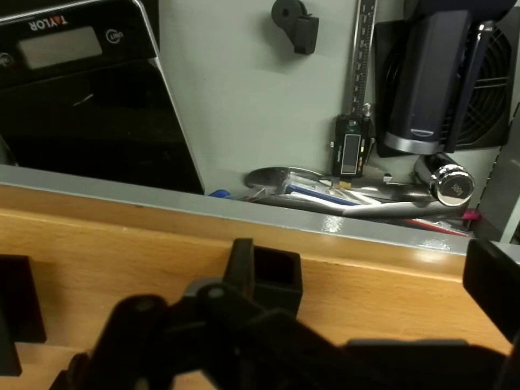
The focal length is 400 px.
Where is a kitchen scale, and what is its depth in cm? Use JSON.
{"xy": [78, 114], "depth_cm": 34.5}
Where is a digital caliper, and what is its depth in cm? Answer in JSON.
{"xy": [358, 92], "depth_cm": 37.4}
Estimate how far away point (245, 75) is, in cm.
37.7
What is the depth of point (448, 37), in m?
0.316
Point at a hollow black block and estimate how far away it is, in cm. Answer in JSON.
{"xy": [277, 287], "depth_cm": 24.7}
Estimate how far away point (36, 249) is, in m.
0.278
